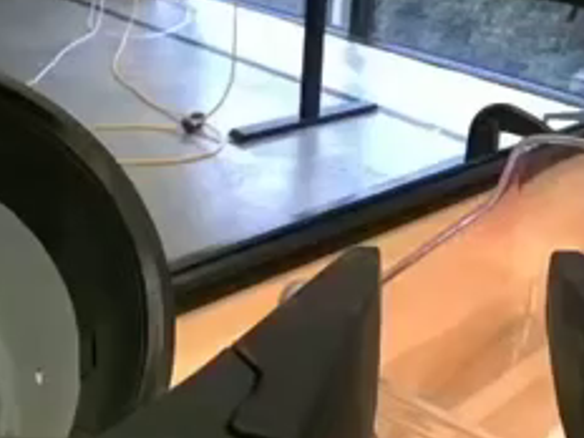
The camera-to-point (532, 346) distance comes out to 1.5 ft.
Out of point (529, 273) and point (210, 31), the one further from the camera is point (210, 31).
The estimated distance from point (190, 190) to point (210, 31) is 6.6 ft.
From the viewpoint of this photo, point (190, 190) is 8.8 ft away.
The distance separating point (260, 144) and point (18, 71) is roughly 4.0 ft.
